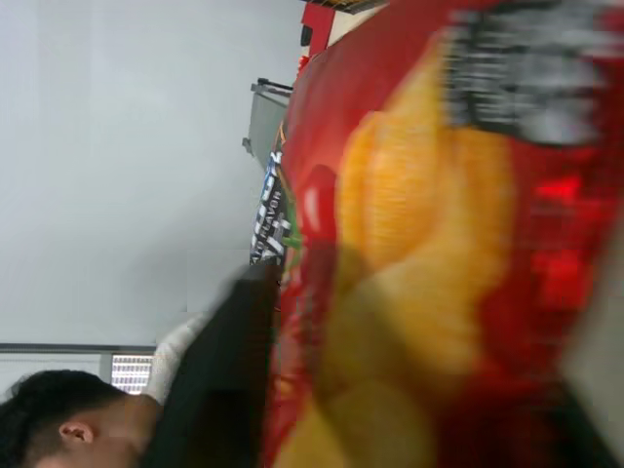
Looking through the camera, the spot at (241, 325) is about 0.069 metres away.
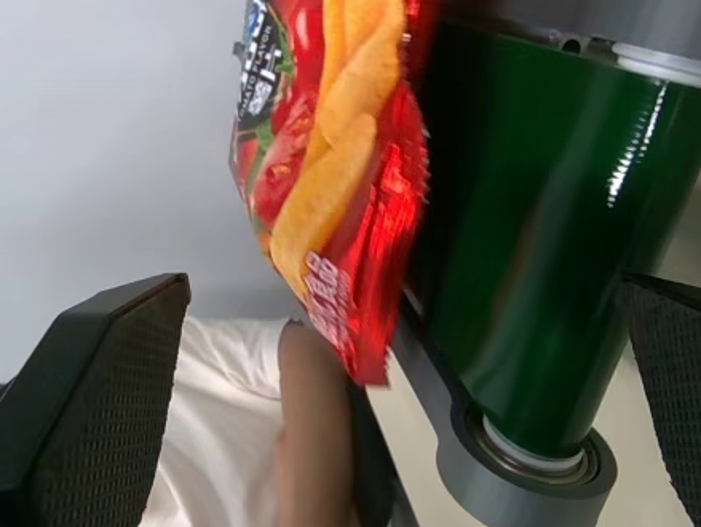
Looking through the camera, the bag at pixel (328, 126) is about 0.140 metres away.
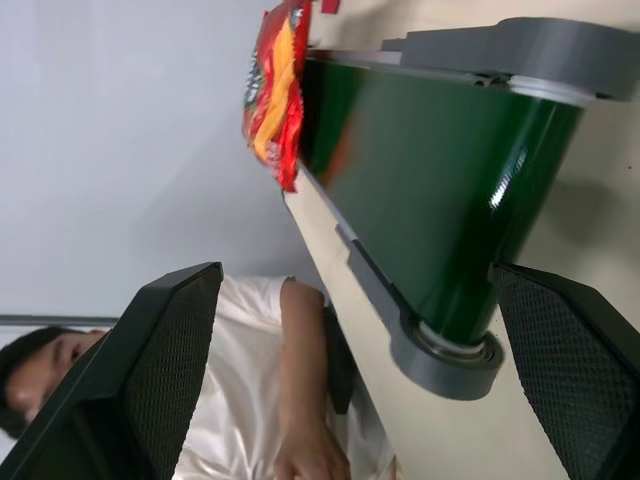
Looking through the camera, the spot at (544, 58) is about 0.086 metres away.
